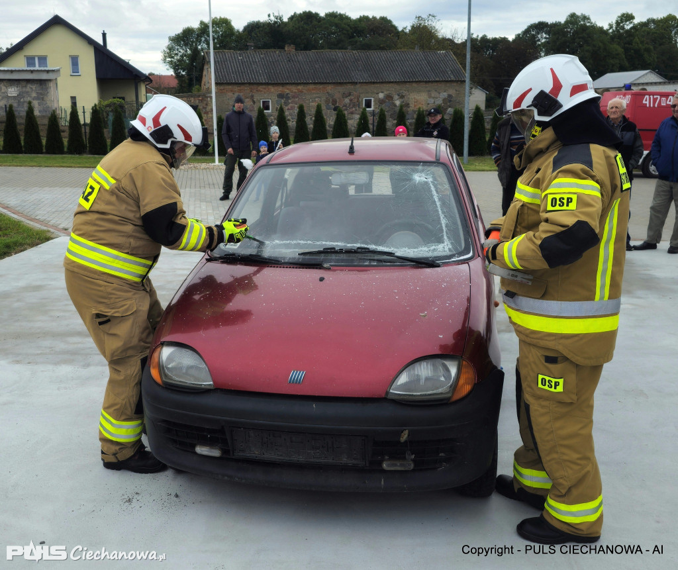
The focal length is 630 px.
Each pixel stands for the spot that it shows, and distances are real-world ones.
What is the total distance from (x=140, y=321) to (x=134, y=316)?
0.05 meters

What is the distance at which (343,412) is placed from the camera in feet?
7.99

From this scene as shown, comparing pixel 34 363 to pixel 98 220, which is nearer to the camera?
pixel 98 220

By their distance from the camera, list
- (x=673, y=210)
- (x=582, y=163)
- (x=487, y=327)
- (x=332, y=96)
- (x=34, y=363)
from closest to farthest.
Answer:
(x=582, y=163), (x=487, y=327), (x=34, y=363), (x=673, y=210), (x=332, y=96)

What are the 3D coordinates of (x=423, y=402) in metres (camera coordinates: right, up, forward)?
(0.34, -0.47, 2.49)

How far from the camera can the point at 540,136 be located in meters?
2.53

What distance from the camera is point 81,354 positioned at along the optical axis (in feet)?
15.6

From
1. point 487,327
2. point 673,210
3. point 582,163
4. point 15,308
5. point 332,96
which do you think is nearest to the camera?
point 582,163

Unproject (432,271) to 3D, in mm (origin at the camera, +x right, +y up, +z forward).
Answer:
(467, 70, 3145)

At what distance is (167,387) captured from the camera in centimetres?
274

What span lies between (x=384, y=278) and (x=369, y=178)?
973 millimetres

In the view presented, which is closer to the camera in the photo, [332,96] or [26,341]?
[26,341]

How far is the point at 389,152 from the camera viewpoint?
159 inches

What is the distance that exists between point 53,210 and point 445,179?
31.4 feet

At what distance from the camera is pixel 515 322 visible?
264cm

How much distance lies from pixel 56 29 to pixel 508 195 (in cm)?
4784

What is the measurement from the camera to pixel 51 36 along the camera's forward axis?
45.7 m

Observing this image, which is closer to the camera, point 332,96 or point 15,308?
point 15,308

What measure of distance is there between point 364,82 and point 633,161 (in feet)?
117

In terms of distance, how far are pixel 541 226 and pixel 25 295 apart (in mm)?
5484

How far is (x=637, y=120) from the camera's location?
18.0m

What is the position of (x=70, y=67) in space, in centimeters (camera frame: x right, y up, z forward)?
(-1971, 1599, 4600)

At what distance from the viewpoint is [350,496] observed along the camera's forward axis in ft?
9.70
